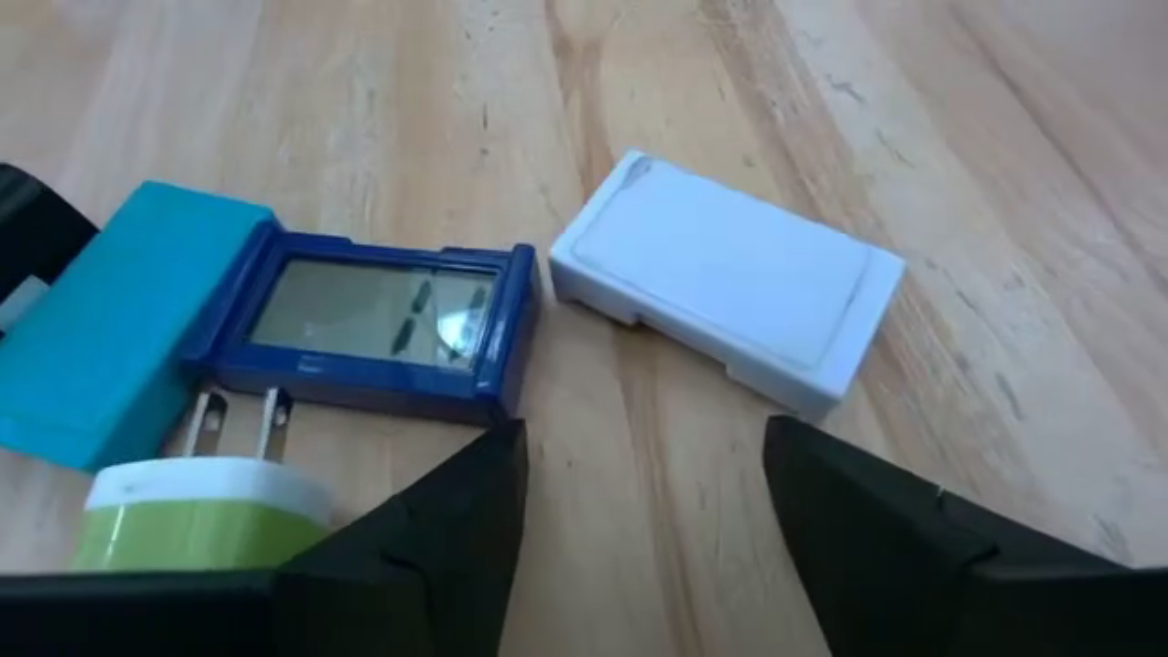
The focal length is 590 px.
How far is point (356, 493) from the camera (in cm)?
10.5
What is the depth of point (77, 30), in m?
0.166
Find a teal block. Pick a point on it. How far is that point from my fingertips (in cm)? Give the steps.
Where the fingertips would meet: at (643, 438), depth ≈ 11.0 cm
Teal block: at (95, 382), depth ≈ 10.0 cm
Forward = object depth - fingertip depth = 10.0 - 11.0 = -1.0 cm
Right of the fingertips ≈ -9.5 cm
Down from the fingertips ≈ -1.1 cm
Straight-line distance = √(forward² + right² + down²) = √((-1.0)² + (-9.5)² + (-1.1)²) = 9.6 cm
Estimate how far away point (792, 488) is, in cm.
9.4
